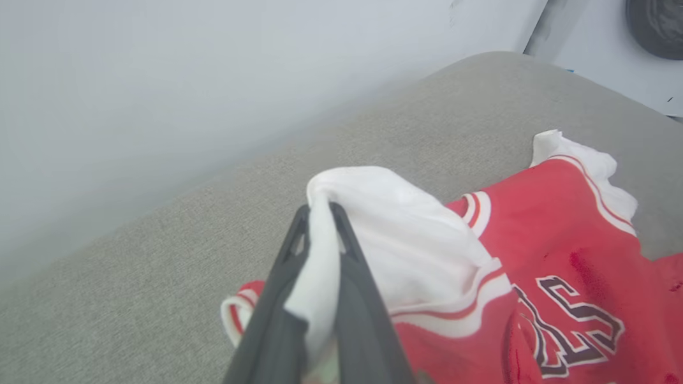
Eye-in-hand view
Estimate the distance between the camera and pixel 58,190. (Unit: millimeters) Digits only. -> 359
Could you estimate how far pixel 436,166 is from the camera? (Unit: millimeters) Digits only. -> 331
Depth of pixel 217,30 minus depth of pixel 58,90? (Unit: millimeters) Digits only. -> 71
